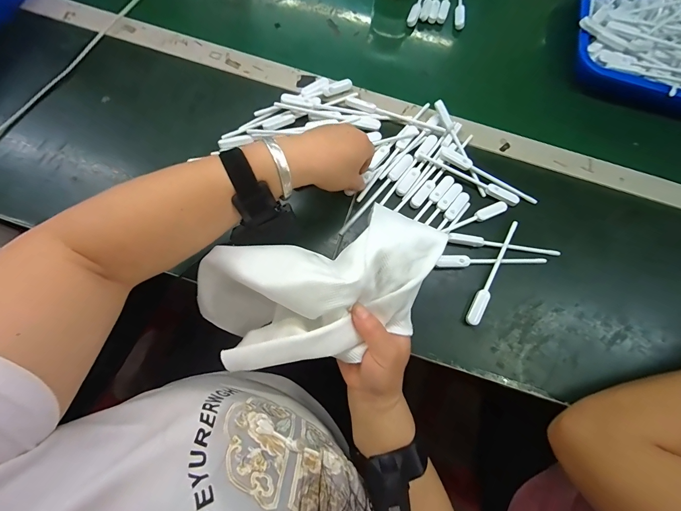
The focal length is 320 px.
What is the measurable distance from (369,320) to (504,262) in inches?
7.95

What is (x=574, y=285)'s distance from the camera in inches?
16.16

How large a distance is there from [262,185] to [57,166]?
31.8cm

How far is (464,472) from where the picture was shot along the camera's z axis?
0.641m

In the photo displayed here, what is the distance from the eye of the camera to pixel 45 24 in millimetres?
463

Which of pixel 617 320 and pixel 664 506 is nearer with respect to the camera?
pixel 664 506

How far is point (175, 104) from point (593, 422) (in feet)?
2.049

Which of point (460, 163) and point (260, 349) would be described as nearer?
point (260, 349)

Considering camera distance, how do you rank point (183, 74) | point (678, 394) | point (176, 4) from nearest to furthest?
point (678, 394) < point (183, 74) < point (176, 4)

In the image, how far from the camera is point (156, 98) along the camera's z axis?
1.453 feet

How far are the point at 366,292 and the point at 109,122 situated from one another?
417 millimetres

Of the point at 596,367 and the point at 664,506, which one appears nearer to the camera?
the point at 664,506

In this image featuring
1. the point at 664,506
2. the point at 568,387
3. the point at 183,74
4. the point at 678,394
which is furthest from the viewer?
the point at 183,74

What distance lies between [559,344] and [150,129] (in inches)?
23.32

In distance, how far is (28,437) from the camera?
17.8 cm

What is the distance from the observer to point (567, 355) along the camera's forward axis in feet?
1.222

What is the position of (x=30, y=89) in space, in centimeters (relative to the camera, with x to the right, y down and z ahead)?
(-42.1, -22.6, 43.4)

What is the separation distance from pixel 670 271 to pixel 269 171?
0.529 metres

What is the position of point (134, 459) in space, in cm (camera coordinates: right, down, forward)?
(-12.9, 12.7, 20.0)

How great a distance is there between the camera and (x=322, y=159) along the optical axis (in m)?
0.304

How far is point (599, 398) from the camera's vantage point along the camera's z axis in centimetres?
33.2

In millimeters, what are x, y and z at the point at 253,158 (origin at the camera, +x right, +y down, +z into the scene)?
(-77, -85, 281)

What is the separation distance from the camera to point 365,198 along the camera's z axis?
1.325ft
